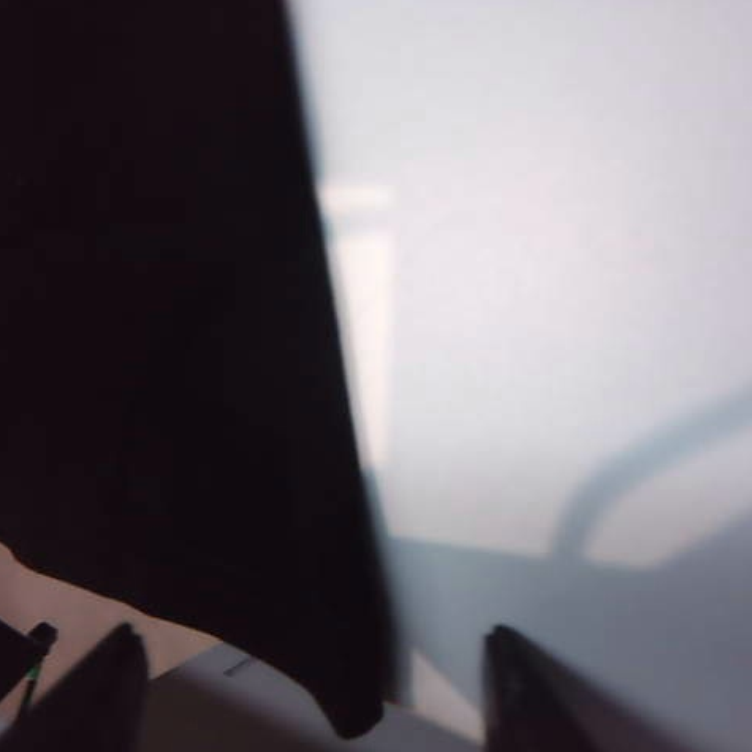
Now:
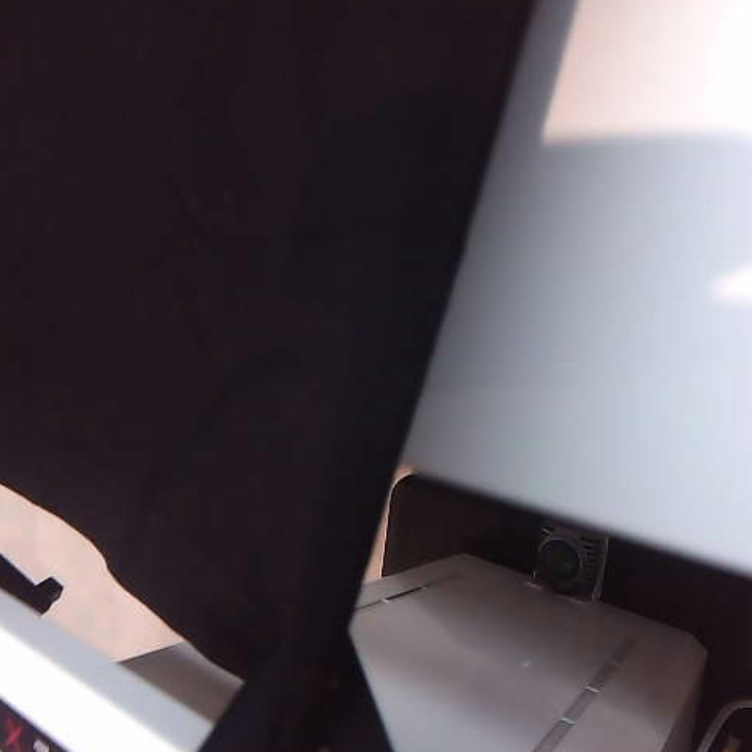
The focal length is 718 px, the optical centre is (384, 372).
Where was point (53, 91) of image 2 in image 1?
out of view
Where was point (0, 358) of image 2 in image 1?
out of view
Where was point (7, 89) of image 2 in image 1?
out of view
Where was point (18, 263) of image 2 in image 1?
out of view
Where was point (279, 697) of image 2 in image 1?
on the gripper
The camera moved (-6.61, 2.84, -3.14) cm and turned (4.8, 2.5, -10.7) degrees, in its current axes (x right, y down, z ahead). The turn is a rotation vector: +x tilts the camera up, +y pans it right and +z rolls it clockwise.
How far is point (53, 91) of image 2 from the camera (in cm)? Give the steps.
Match in image 1: out of view, so can't triangulate
Estimated depth ≈ 25.4 cm
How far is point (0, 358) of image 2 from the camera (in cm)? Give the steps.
Match in image 1: out of view, so can't triangulate
Estimated depth ≈ 28.2 cm
